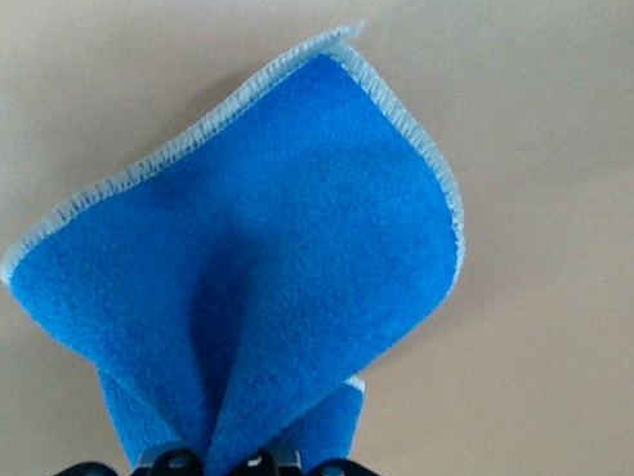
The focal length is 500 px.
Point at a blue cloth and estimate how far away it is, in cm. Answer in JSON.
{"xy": [233, 275], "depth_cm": 17.2}
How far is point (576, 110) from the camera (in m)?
0.223
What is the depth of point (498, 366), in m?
0.285
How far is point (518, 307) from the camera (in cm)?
26.8
